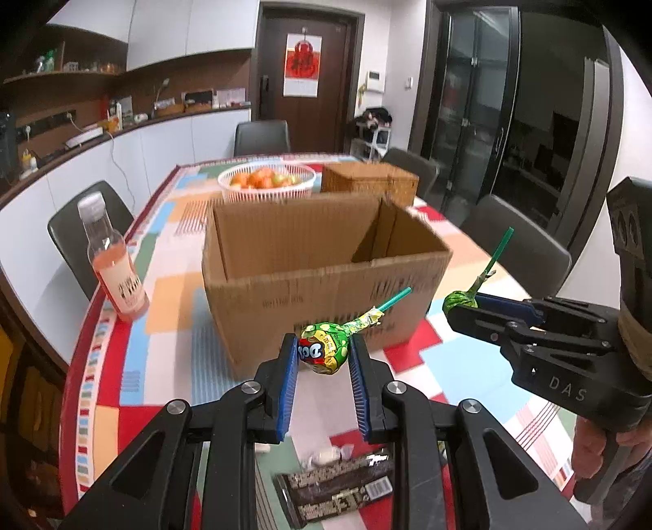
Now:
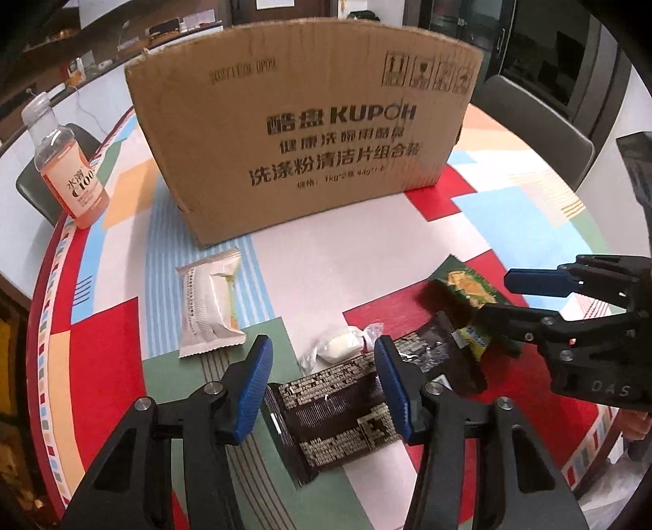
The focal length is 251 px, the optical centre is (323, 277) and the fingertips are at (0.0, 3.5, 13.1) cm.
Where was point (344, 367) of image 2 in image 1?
[327, 469]
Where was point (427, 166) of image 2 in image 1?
[402, 332]
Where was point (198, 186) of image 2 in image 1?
[246, 352]
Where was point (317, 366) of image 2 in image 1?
[311, 467]
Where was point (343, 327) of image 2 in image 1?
[328, 446]
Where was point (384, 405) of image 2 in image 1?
[348, 490]
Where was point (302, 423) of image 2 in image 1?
[300, 496]
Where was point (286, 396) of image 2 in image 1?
[292, 481]
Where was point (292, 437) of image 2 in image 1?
[293, 503]
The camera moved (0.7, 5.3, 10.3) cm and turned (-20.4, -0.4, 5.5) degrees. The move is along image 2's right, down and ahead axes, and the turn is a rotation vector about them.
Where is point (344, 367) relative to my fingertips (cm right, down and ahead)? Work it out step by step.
In image 1: (327, 469)
Lens distortion: too large to triangulate
Depth by eye ≈ 13.0 cm
Right of the camera ≈ 1.1 cm
Down from the camera ≈ 4.9 cm
From the fingertips = (right, down, depth) - fingertips = (1.1, 4.9, 13.0) - (0.0, 3.5, 13.1) = (1.1, 1.4, -0.1) cm
Would closing now pinch that exact spot? maybe
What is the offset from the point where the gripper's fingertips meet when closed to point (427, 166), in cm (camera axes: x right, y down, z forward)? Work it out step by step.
In image 1: (402, 332)
Lens distortion: too large to triangulate
Depth by eye ≈ 19.5 cm
Right of the camera ≈ 9.4 cm
Down from the camera ≈ -10.0 cm
From the fingertips = (right, down, depth) - fingertips = (9.4, -10.0, 19.5) - (0.0, 3.5, 13.1) = (9.4, -13.5, 6.4) cm
Would closing now pinch that exact spot? no
